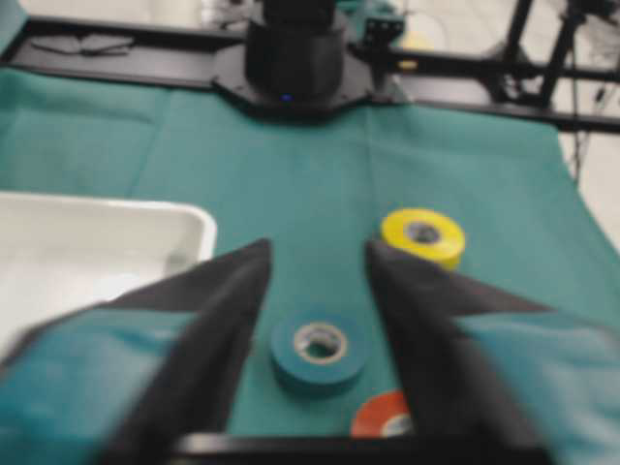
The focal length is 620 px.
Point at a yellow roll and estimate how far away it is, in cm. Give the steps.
Position in the image: (418, 232)
Opposite edges: (385, 217), (463, 249)
Size in the image = sqrt((463 - 385)^2 + (249 - 217)^2) = 84 px
True size: about 7.5 cm
Depth = focal length * true size / size in the image = 620 * 7.5 / 84 = 55.4 cm
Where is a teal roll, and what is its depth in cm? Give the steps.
Position in the image: (320, 349)
Opposite edges: (271, 353), (367, 353)
Size in the image = 367 - 271 = 96 px
True size: about 6.7 cm
Depth = focal length * true size / size in the image = 620 * 6.7 / 96 = 43.3 cm
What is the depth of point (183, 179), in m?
0.619
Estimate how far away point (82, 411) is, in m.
0.092
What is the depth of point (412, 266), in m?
0.146
